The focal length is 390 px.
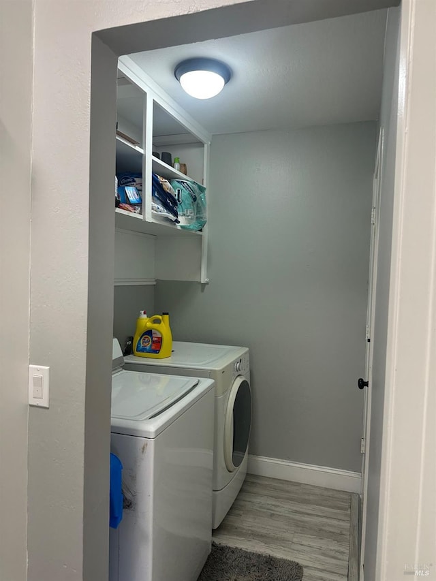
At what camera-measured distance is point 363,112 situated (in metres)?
2.37

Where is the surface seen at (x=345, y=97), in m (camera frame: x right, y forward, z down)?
(0.71, 2.17, -1.09)

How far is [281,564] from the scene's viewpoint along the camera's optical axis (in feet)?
6.27

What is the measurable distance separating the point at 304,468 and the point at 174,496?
59.1 inches

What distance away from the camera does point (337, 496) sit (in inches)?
100

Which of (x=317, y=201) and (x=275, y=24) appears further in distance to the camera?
(x=317, y=201)

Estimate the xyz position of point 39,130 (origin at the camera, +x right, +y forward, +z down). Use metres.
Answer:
(-0.47, 1.02, -0.42)

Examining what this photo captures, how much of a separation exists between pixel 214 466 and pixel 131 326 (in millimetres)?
1075

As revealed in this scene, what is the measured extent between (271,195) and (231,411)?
4.89 feet

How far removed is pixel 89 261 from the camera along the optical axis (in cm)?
100

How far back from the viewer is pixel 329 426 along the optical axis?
2645 millimetres

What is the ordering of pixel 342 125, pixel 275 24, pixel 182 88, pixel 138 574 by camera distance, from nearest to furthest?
pixel 275 24 → pixel 138 574 → pixel 182 88 → pixel 342 125

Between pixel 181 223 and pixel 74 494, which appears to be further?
pixel 181 223

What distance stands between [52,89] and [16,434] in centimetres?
91

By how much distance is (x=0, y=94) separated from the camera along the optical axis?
36.8 inches

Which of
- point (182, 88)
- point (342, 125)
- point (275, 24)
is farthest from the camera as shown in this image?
point (342, 125)

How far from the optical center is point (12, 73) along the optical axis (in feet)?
3.16

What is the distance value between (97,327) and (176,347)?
5.33 ft

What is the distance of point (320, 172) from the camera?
261 centimetres

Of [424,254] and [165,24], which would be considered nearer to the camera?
[424,254]

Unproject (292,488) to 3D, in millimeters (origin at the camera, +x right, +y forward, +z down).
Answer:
(509, 2631, 1347)

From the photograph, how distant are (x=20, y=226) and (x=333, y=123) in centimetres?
222

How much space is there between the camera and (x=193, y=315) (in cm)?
294
